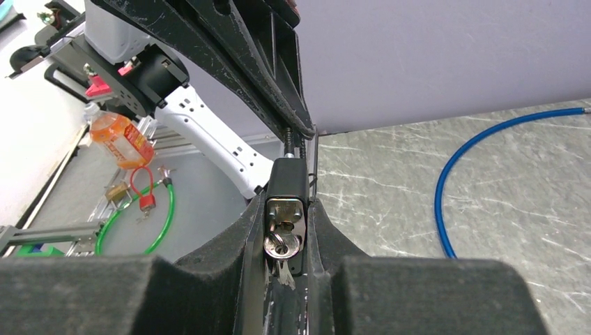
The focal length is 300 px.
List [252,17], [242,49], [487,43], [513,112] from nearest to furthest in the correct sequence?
1. [242,49]
2. [252,17]
3. [487,43]
4. [513,112]

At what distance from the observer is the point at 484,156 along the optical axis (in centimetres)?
59.5

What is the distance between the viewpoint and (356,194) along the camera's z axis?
613 mm

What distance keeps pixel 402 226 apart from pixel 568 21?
49.2 centimetres

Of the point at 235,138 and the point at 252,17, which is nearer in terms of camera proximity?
the point at 252,17

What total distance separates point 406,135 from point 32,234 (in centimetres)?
93.4

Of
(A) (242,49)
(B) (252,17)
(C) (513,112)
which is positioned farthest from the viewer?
(C) (513,112)

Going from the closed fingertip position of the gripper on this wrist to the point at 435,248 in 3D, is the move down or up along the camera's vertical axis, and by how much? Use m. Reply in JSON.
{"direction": "down", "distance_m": 0.118}

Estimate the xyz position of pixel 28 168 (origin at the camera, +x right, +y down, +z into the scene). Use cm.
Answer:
(-193.1, 1.7, 212.2)

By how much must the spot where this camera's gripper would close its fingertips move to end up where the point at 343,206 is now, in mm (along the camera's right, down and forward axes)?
(90, 61, 452)

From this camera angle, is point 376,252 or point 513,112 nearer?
point 376,252

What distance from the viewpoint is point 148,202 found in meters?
0.721

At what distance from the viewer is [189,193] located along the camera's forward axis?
0.729 metres

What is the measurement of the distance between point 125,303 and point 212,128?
446mm

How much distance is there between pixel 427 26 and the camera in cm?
57.8

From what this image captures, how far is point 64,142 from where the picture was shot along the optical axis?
2.423m

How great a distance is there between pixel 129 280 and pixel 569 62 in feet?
2.769

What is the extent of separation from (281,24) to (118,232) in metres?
0.700

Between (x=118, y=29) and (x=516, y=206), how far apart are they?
644 millimetres

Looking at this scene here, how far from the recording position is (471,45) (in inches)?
23.65

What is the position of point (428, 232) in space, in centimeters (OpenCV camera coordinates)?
(22.0, 11.5, 52.1)

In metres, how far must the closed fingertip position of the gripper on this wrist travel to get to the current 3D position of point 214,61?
0.085

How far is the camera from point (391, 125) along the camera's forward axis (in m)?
0.750

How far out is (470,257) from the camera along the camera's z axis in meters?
0.485

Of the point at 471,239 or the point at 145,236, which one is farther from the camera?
the point at 145,236

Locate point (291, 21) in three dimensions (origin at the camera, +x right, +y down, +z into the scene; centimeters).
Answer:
(-0.6, -9.4, 19.7)

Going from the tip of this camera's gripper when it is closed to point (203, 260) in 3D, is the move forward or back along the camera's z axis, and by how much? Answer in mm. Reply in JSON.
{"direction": "back", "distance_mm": 77}
